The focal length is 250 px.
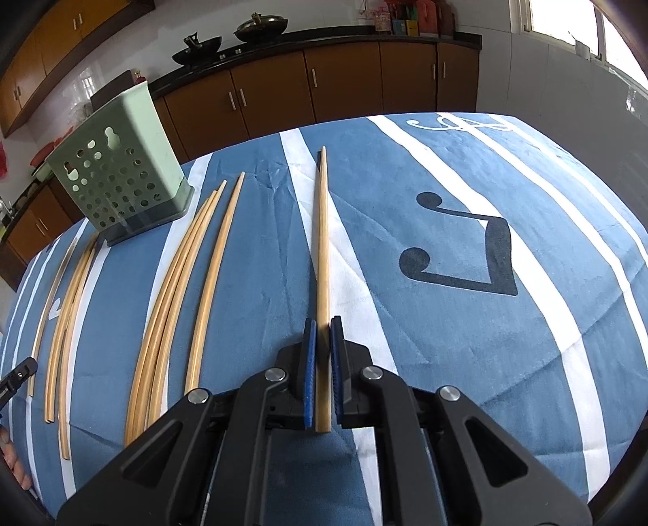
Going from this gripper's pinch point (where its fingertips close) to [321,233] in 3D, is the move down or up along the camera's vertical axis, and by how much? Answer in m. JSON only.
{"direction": "up", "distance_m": 0.058}

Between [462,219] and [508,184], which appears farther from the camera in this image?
[508,184]

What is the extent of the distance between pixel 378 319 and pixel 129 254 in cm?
25.0

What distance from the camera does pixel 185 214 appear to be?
0.229 metres

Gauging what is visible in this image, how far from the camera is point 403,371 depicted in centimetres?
11.2

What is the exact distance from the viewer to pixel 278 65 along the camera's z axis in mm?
962

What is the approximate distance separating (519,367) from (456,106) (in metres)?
1.818

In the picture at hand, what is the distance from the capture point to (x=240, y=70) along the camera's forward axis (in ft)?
3.046

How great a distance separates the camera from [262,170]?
0.841ft

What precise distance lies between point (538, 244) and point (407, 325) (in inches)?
5.45

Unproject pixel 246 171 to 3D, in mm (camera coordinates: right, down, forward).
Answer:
(-88, -104, 263)

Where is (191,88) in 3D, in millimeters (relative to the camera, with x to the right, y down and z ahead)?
(-678, -894, 917)

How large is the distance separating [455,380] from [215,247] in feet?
0.608

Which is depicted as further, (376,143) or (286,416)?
(376,143)

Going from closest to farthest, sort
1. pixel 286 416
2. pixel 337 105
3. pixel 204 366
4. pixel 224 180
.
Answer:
pixel 286 416 → pixel 204 366 → pixel 224 180 → pixel 337 105

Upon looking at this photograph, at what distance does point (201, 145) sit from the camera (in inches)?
46.58

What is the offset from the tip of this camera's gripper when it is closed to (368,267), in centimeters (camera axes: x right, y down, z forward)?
(2.7, -3.4, 2.6)

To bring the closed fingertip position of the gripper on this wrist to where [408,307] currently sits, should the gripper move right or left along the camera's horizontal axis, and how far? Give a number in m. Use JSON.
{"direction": "right", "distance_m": 0.047}

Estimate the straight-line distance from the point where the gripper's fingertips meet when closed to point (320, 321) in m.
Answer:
0.007

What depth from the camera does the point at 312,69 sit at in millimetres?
1017

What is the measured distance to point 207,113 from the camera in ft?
3.457

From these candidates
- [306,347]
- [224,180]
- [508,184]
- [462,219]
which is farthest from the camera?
[224,180]

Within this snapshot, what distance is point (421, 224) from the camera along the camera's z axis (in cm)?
17.4

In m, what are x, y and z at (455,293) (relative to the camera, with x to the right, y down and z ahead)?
(0.078, 0.018, 0.134)

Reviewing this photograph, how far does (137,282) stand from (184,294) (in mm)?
67

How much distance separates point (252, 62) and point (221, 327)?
1.331 meters

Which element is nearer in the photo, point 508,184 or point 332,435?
point 332,435
